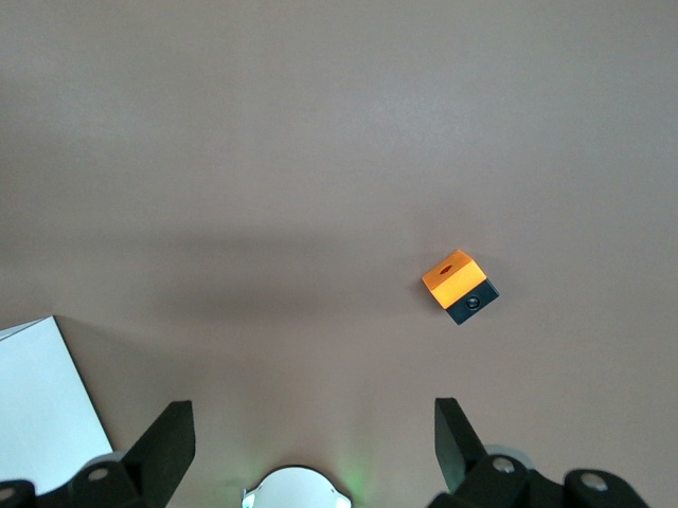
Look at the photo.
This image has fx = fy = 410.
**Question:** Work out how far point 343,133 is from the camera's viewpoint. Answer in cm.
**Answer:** around 58.5cm

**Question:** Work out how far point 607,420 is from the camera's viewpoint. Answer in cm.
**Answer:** around 67.3cm

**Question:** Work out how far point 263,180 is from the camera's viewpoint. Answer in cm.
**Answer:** around 60.0cm

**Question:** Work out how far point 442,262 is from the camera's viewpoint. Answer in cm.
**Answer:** around 61.9cm

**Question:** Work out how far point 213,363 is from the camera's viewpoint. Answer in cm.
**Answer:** around 66.3cm

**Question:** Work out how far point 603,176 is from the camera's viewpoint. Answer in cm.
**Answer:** around 59.1cm

